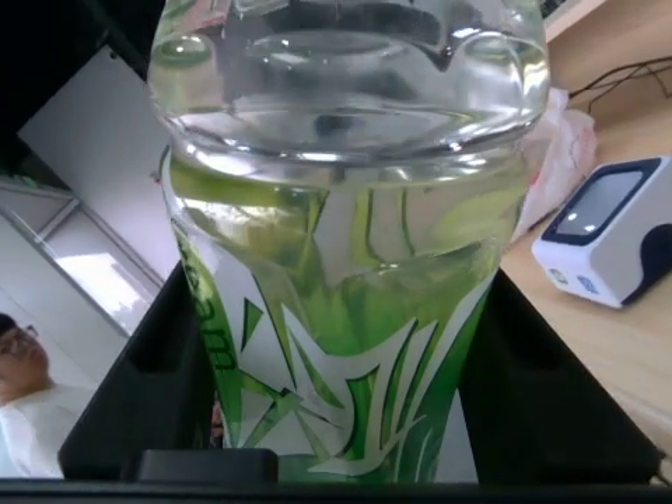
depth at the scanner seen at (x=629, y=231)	15.7 in
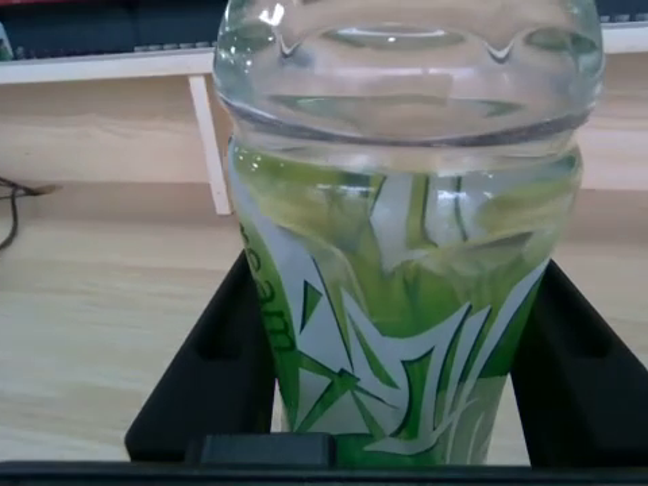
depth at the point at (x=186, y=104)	23.5 in
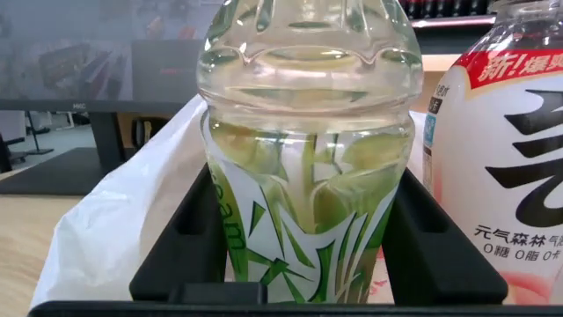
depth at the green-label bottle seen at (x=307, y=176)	2.9 in
